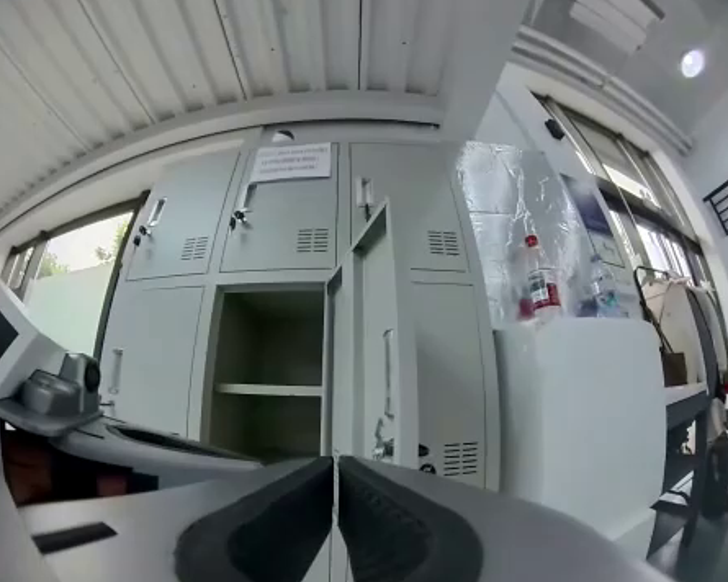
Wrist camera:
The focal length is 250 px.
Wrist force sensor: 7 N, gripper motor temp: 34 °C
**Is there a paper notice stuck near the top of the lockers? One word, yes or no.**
Yes

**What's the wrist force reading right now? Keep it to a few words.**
7 N

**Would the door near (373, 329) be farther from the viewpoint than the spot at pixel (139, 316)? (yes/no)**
No

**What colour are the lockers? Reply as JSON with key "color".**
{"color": "grey"}

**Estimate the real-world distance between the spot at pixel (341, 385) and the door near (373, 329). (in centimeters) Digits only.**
14.3

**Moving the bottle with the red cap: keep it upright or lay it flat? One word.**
Upright

